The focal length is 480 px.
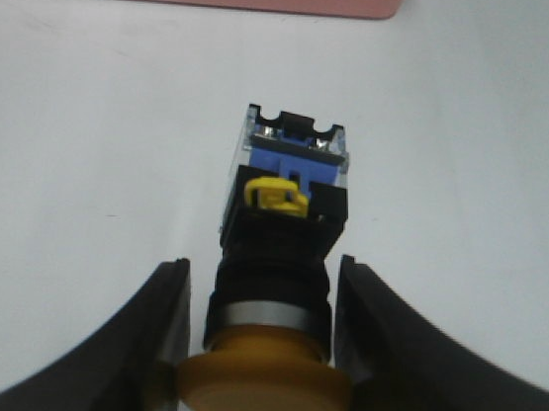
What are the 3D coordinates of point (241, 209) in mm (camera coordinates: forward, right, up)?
(114, -8, -1)

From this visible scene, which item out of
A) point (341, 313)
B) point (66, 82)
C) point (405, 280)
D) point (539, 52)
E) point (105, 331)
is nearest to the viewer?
point (105, 331)

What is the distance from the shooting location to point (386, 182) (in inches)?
8.82

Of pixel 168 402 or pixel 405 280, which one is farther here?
pixel 405 280

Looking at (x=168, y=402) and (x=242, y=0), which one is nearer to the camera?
(x=168, y=402)

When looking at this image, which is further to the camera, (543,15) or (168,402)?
(543,15)

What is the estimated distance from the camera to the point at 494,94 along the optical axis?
0.818 ft

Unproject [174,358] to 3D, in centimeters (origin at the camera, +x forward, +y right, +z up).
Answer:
(10.4, -2.1, -3.2)

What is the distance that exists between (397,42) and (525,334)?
156 millimetres

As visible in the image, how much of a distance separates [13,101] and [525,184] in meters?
0.246

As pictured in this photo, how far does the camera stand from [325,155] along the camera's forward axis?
130 mm

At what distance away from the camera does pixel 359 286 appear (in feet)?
0.351

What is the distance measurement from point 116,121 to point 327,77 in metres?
0.108

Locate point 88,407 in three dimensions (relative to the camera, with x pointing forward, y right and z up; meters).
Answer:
(0.061, -0.023, -0.025)

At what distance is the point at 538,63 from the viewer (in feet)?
0.854

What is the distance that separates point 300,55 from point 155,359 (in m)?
0.202

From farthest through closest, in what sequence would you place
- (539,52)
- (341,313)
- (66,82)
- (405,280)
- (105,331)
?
(539,52)
(66,82)
(405,280)
(341,313)
(105,331)

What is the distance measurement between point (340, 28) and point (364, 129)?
0.067m

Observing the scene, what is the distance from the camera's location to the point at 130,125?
231 mm

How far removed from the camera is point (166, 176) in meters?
0.220

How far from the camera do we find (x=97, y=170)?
8.65 inches

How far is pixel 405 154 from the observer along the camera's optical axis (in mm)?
231

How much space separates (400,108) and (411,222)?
0.062 meters
